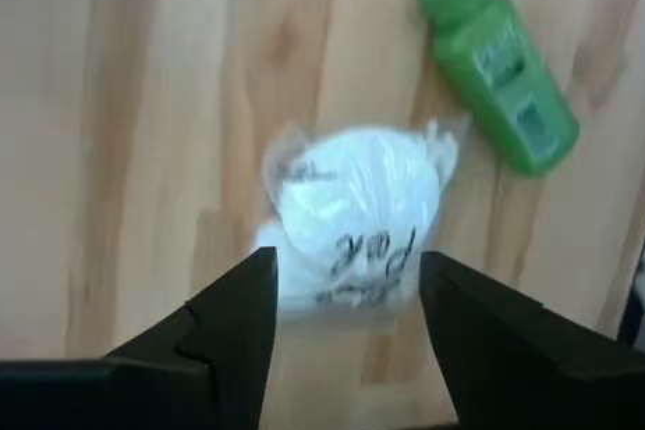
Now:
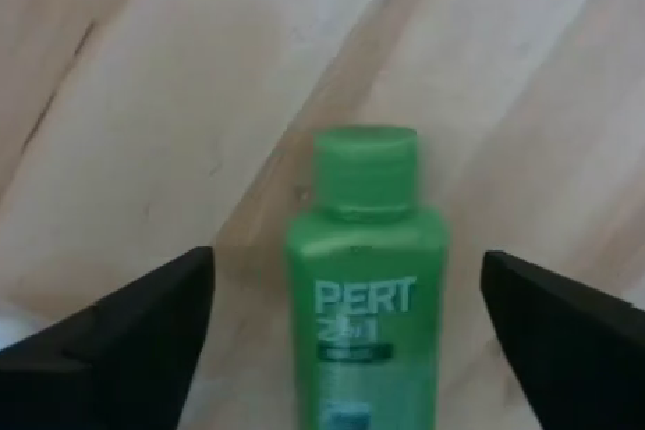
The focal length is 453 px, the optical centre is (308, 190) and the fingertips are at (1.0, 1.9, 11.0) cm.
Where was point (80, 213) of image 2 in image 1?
[358, 72]
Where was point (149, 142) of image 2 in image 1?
[378, 21]
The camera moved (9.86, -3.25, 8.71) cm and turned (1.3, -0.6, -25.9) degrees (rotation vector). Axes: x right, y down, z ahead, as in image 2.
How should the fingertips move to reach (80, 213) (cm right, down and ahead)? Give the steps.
Match in image 1: (358, 72)
Lens distortion: small
Corrected for the turn = (358, 72) rotated by (-1.3, 0.6, 25.9) degrees = (407, 117)
Disparity in x = 407 - 80 = 327 px
Pixels from centre = 407 - 308 = 99 px
Depth = (focal length × move right - pixels from centre × move ahead) / disparity = (453 × 9.86 - 99 × 8.71) / 327 = (4466.58 - 862.29) / 327 = 3604.29 / 327 = 11.0 cm
Right of the camera = (x - centre x) × depth / focal length = (80 - 308) × 11.0 / 453 = -5.5 cm
Down from the camera = (y - centre y) × depth / focal length = (213 - 190) × 11.0 / 453 = 0.6 cm
From the fingertips = (right, down, depth) - fingertips = (-5.5, 0.6, 11.0) - (1.0, 1.9, 11.0) = (-6.5, -1.3, 0.0) cm
Between the fingers? no
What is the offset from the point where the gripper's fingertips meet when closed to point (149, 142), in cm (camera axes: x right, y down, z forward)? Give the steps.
Match in image 1: (378, 21)
Lens distortion: small
Corrected for the turn = (378, 21) rotated by (-1.3, 0.6, 25.9) degrees = (446, 80)
Disparity in x = 446 - 149 = 297 px
Pixels from centre = 446 - 308 = 138 px
Depth = (focal length × move right - pixels from centre × move ahead) / disparity = (453 × 9.86 - 138 × 8.71) / 297 = (4466.58 - 1201.98) / 297 = 3264.6 / 297 = 11.0 cm
Right of the camera = (x - centre x) × depth / focal length = (149 - 308) × 11.0 / 453 = -3.9 cm
Down from the camera = (y - centre y) × depth / focal length = (142 - 190) × 11.0 / 453 = -1.2 cm
From the fingertips = (right, down, depth) - fingertips = (-3.9, -1.2, 11.0) - (1.0, 1.9, 11.0) = (-4.9, -3.1, 0.0) cm
Between the fingers? no
